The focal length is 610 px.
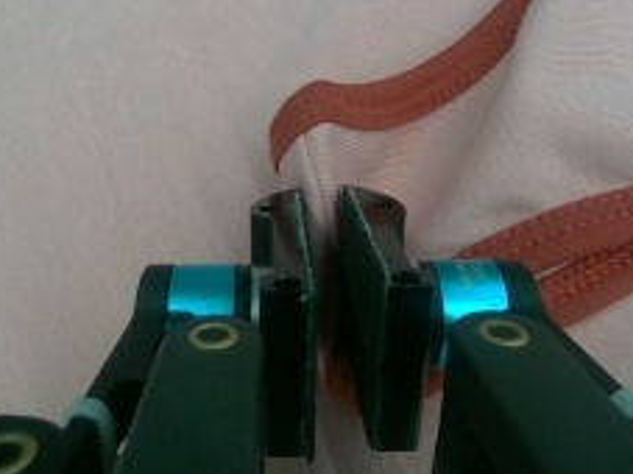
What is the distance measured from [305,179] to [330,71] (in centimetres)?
3.9

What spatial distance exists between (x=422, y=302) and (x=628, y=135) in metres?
0.06

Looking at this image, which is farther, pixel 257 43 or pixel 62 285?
pixel 257 43

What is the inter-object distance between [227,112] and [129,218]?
0.03 metres

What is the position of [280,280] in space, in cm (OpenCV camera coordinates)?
(-0.5, 0.6, 8.1)

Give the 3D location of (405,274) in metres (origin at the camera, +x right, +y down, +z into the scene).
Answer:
(0.011, 0.005, 0.082)

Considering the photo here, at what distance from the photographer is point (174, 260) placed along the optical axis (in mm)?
118

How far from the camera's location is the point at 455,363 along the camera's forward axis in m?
0.07

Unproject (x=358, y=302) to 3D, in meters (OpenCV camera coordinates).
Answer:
(0.006, 0.010, 0.091)

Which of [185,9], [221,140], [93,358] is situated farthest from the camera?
[185,9]

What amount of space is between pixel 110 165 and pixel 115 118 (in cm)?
1.3

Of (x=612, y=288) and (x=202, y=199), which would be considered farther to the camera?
(x=202, y=199)

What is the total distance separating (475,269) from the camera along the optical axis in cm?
8.7

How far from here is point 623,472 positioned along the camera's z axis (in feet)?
0.18

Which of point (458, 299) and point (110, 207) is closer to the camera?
point (458, 299)

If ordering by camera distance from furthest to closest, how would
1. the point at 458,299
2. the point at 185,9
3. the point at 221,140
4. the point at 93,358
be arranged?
the point at 185,9 → the point at 221,140 → the point at 93,358 → the point at 458,299

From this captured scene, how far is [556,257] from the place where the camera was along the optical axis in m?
0.10

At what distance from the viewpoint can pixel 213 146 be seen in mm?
132

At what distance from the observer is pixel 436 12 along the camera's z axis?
0.478ft

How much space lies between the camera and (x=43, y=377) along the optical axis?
0.11 metres

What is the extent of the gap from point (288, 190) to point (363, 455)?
0.145 feet

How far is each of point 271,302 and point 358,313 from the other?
17 millimetres

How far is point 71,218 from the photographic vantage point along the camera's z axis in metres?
0.12
